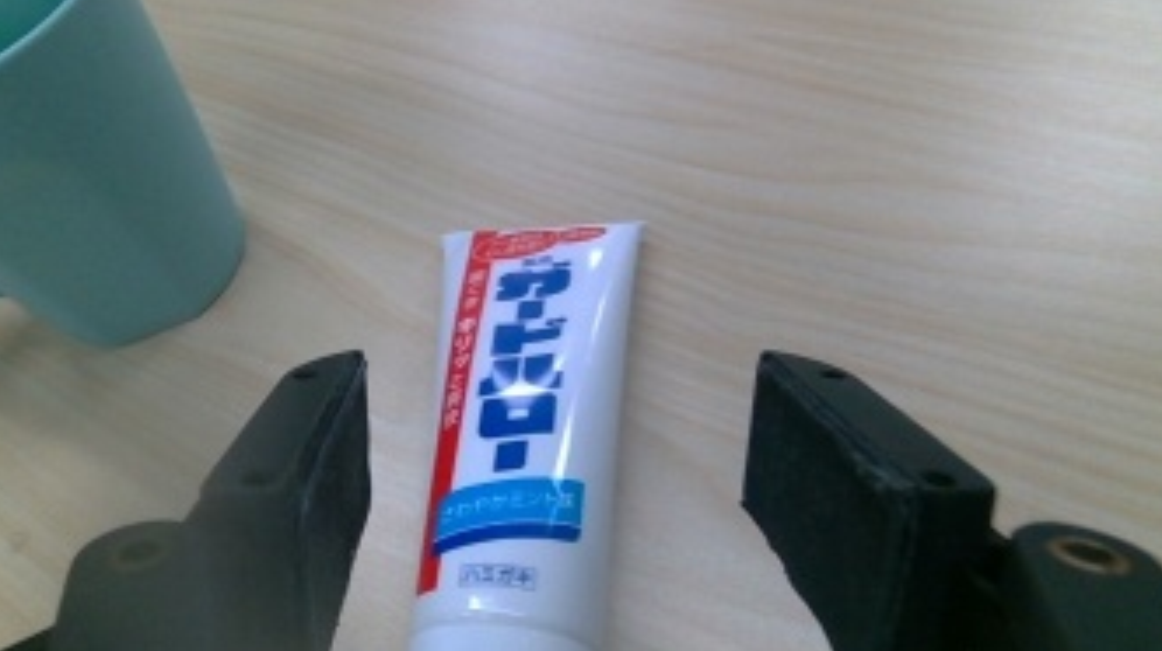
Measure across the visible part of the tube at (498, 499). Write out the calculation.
True size ≈ 4.0 cm
Edges: (429, 493), (610, 509)
Apparent size = sqrt((610 - 429)^2 + (509 - 493)^2) = 182 px
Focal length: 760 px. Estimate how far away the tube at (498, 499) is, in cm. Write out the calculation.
Depth = focal length * true size / apparent size = 760 * 4.0 / 182 = 16.7 cm
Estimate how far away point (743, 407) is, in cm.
20.0
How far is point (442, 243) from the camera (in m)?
0.234
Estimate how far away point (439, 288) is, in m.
0.237
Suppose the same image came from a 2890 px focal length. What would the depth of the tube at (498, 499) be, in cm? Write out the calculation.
Depth = focal length * true size / apparent size = 2890 * 4.0 / 182 = 63.5 cm
